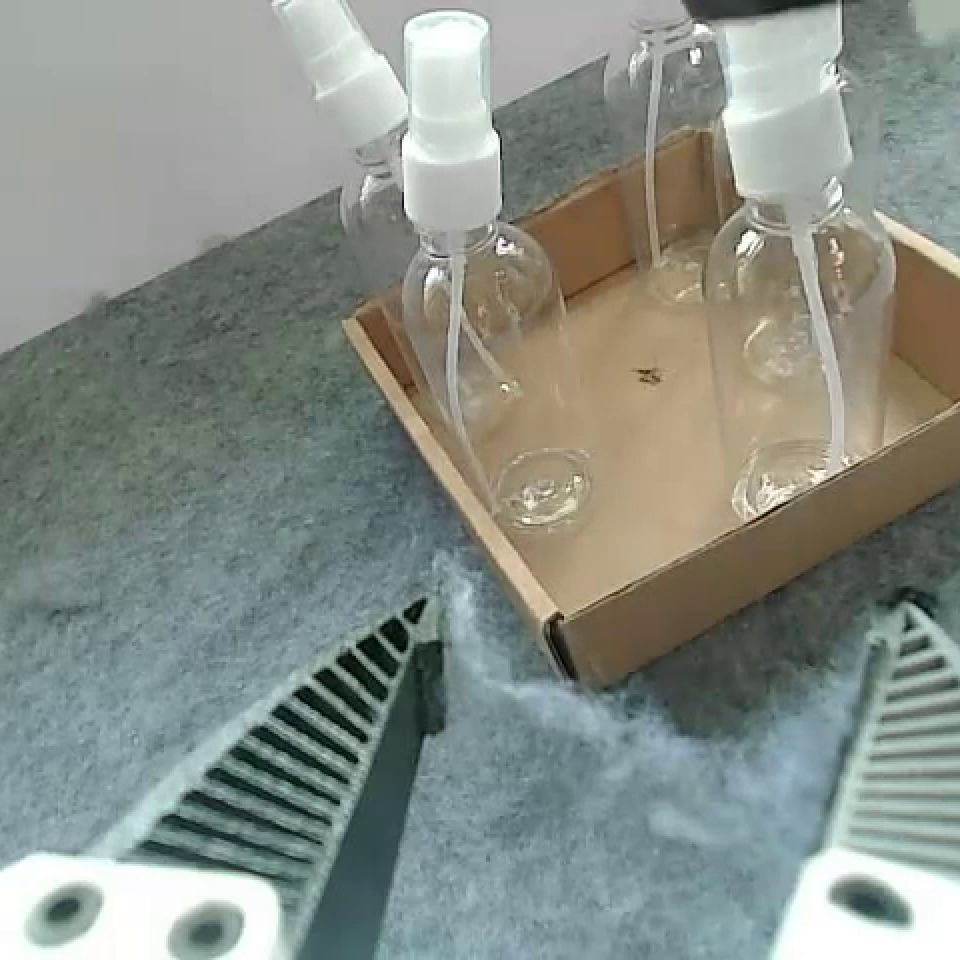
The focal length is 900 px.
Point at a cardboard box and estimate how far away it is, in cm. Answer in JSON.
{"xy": [675, 575], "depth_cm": 21.6}
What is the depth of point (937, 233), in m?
0.315
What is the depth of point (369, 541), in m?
0.298
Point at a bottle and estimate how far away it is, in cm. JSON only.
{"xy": [483, 305], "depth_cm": 22.5}
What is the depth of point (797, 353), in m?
0.214
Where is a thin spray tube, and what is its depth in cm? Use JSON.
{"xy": [799, 225], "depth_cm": 18.6}
